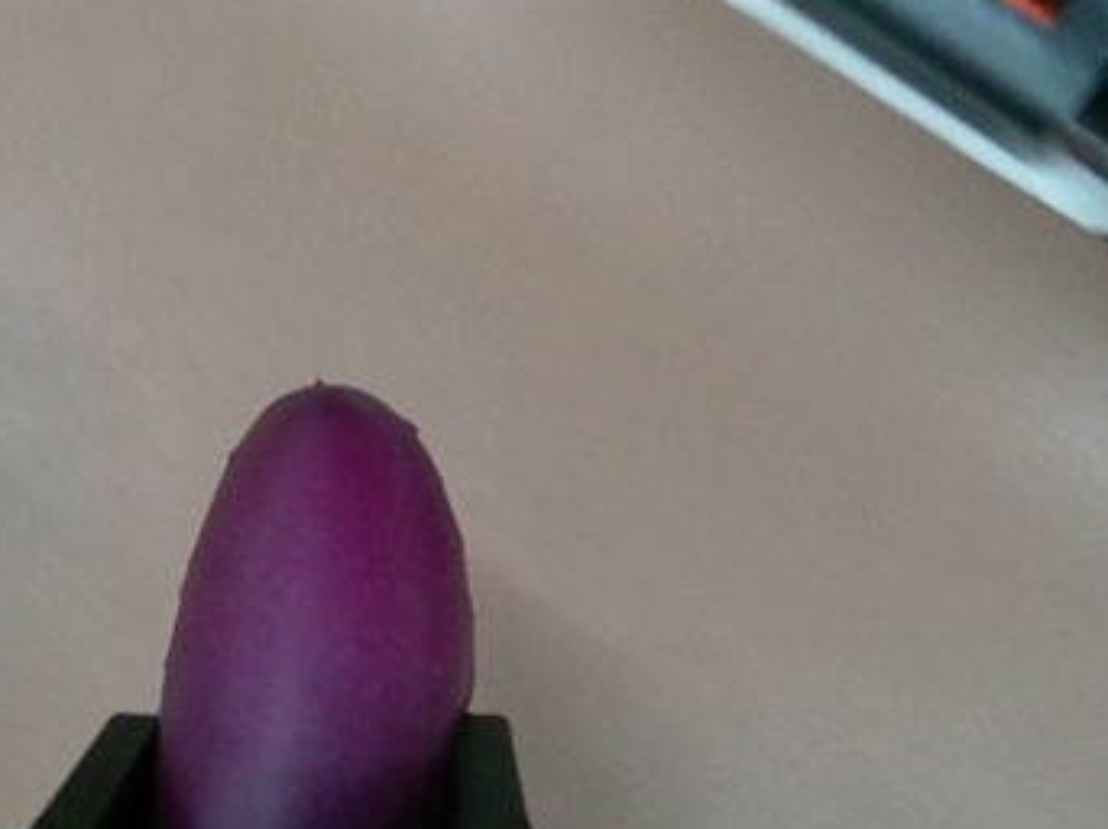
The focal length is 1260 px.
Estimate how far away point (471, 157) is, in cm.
31.6
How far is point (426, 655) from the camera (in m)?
0.14
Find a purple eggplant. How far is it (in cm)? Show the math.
Location: (315, 694)
Edges: (161, 745), (447, 816)
Apparent size = sqrt((447 - 161)**2 + (816 - 745)**2) = 295 px
Physical size ~ 3.3 cm
Depth = focal length * physical size / apparent size = 1260 * 3.3 / 295 = 14.1 cm
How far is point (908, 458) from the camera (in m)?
0.31
